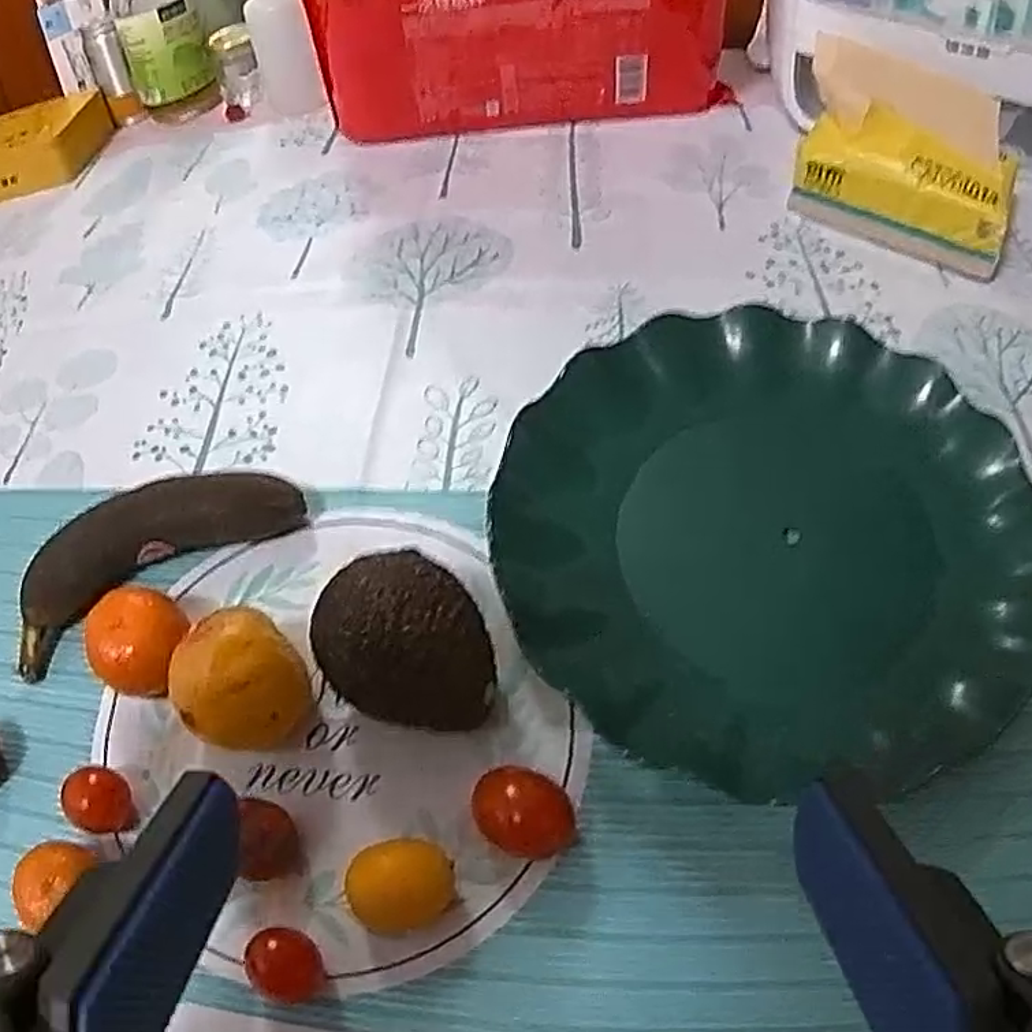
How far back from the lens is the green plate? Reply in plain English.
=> Roughly 32.9cm.
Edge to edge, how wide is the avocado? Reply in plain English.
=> My estimate is 6.3cm.
